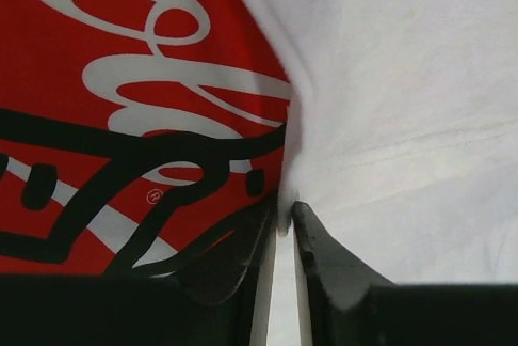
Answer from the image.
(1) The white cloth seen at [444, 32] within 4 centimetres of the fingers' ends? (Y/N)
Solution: N
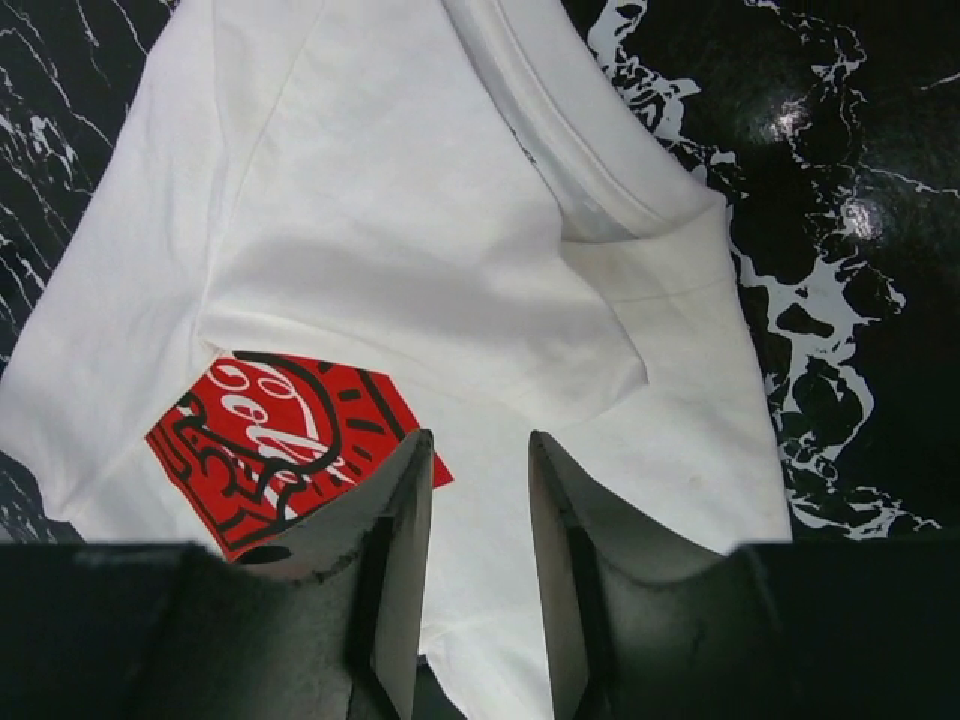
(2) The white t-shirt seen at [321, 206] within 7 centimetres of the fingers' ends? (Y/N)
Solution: N
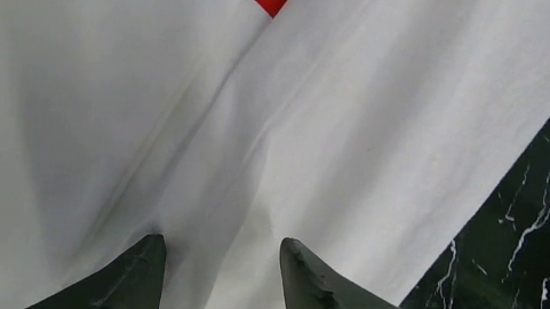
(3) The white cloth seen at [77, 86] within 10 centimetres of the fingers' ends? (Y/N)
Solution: Y
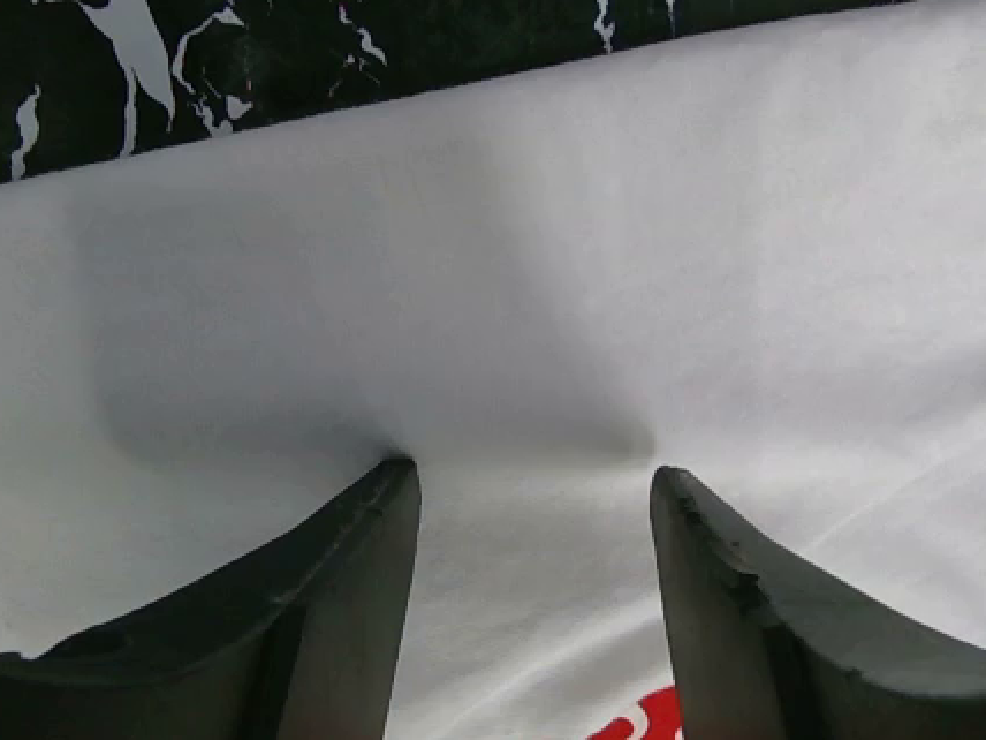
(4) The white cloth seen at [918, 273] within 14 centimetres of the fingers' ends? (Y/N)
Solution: Y
